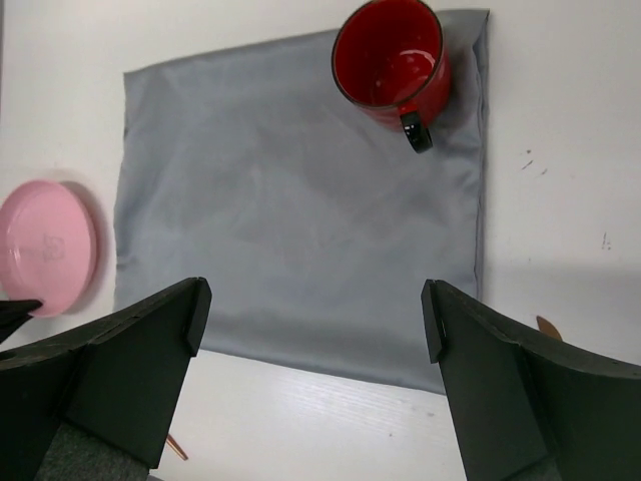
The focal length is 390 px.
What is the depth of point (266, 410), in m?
0.439
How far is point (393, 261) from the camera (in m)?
0.379
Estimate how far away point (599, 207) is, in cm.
31.5
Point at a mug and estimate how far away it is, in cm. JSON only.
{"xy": [391, 64], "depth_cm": 36.9}
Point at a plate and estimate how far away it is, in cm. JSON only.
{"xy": [47, 230], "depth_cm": 58.7}
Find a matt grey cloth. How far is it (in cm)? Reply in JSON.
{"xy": [261, 187], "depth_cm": 44.0}
